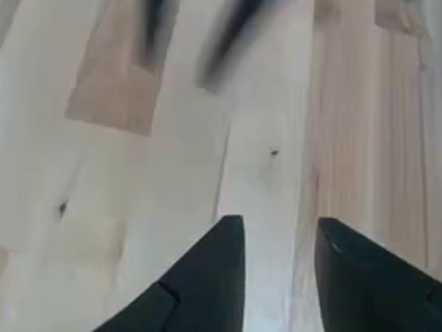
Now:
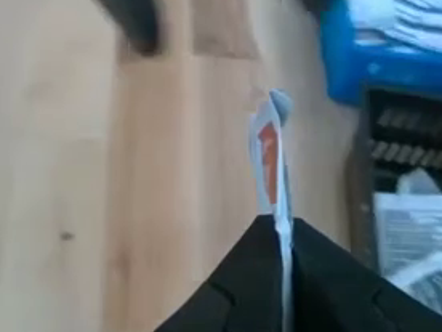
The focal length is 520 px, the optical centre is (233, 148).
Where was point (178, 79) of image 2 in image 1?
[363, 43]
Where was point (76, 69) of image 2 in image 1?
[283, 22]
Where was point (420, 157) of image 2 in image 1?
out of view
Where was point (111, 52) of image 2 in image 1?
[312, 9]
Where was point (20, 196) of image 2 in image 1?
[240, 115]
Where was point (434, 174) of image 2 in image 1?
out of view
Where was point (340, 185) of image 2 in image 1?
out of view
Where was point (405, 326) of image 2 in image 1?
on the gripper
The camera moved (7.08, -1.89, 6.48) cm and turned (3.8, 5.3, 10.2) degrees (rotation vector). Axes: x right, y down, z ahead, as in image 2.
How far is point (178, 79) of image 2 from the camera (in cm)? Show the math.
In image 1: (363, 43)
Lens distortion: small
Corrected for the turn = (363, 43) rotated by (-3.8, -5.3, -10.2) degrees = (295, 63)
Disparity in x = 295 - 178 = 117 px
Pixels from centre = 295 - 233 = 62 px
Depth = (focal length * move right - pixels from centre * move ahead) / disparity = (520 * 7.08 - 62 * 6.48) / 117 = (3681.6 - 401.76) / 117 = 3279.84 / 117 = 28.0 cm
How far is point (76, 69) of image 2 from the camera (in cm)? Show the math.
In image 1: (283, 22)
Lens distortion: small
Corrected for the turn = (283, 22) rotated by (-3.8, -5.3, -10.2) degrees = (215, 56)
Disparity in x = 215 - 76 = 139 px
Pixels from centre = 215 - 233 = -18 px
Depth = (focal length * move right - pixels from centre * move ahead) / disparity = (520 * 7.08 - (-18) * 6.48) / 139 = (3681.6 - (-116.64)) / 139 = 3798.24 / 139 = 27.3 cm
